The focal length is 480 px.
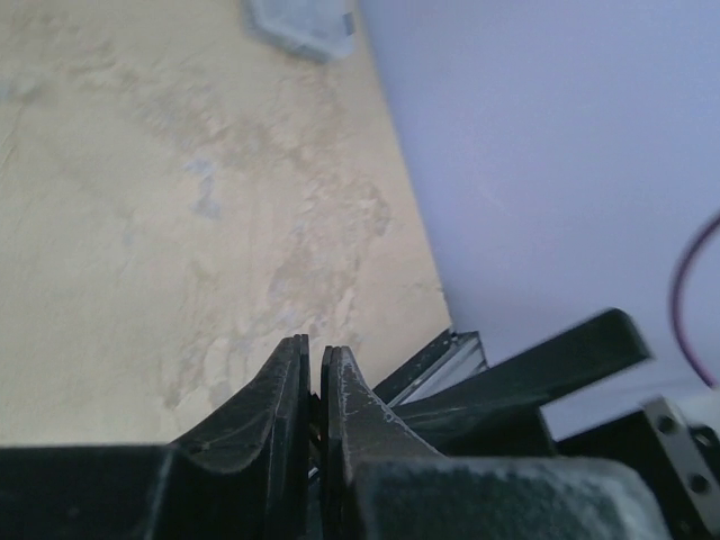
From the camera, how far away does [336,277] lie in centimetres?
55.4

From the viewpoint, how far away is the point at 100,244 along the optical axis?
35.8 centimetres

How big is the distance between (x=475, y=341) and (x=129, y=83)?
589 millimetres

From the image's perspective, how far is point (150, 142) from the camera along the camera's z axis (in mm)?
404

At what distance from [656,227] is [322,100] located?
0.43 m

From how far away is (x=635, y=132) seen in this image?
568mm

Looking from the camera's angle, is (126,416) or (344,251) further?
(344,251)

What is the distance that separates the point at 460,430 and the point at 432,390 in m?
0.50

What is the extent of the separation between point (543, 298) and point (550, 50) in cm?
32.3

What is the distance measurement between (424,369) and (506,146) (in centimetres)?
32.2

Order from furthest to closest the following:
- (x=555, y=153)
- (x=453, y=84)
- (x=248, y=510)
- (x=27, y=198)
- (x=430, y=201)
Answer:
1. (x=430, y=201)
2. (x=453, y=84)
3. (x=555, y=153)
4. (x=27, y=198)
5. (x=248, y=510)

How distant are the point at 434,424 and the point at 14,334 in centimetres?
28.6

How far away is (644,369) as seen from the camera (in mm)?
629

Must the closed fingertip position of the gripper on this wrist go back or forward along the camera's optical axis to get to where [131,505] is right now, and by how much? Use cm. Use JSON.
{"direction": "back", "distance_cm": 11.8}

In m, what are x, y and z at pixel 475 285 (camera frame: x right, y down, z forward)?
(0.175, 0.023, 0.744)

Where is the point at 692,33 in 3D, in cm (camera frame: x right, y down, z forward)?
(34.9, -24.8, 51.4)

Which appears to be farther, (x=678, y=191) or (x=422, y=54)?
(x=422, y=54)

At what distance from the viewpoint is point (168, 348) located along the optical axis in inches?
15.15

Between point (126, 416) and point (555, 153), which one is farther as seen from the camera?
point (555, 153)

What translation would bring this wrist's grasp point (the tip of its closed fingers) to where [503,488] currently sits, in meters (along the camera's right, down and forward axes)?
(0.022, -0.011, -0.116)

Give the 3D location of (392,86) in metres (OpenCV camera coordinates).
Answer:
(0.048, -0.281, 0.741)

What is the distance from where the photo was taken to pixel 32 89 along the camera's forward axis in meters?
0.34

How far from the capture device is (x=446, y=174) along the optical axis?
0.72 meters

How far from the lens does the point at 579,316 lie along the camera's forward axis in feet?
2.17

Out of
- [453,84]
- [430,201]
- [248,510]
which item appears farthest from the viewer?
[430,201]

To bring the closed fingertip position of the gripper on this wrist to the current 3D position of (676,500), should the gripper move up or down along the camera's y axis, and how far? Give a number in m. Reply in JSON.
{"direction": "down", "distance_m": 0.054}

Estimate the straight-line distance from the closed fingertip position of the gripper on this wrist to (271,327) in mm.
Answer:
332
